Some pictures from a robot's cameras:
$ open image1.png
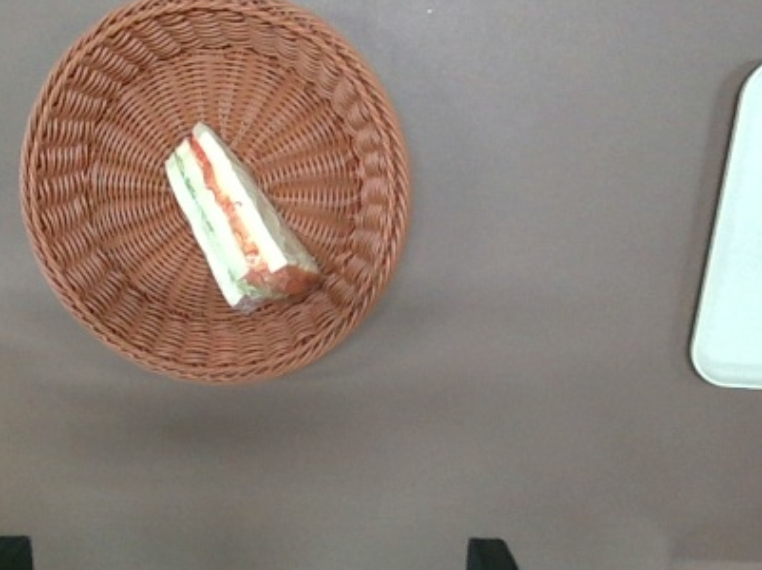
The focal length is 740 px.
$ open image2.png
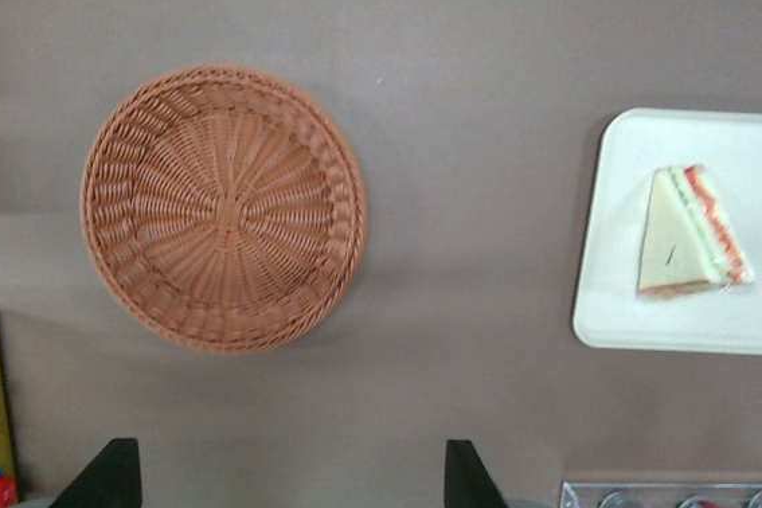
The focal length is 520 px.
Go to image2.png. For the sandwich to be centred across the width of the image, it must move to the left.
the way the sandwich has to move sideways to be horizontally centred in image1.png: right.
